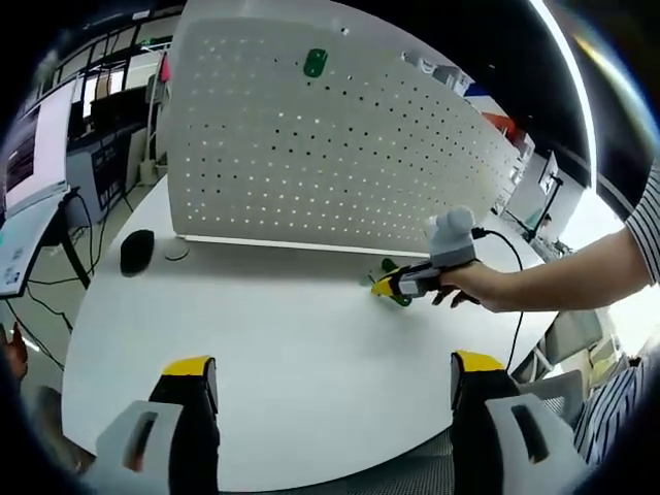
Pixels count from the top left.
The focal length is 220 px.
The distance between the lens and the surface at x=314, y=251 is 0.416 meters.
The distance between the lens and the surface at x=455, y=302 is 0.310 meters.
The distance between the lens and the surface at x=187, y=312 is 0.241 meters.
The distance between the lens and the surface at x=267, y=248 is 0.386 meters.
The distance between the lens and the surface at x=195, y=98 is 0.191 meters.
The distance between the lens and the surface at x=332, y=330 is 0.296 meters.
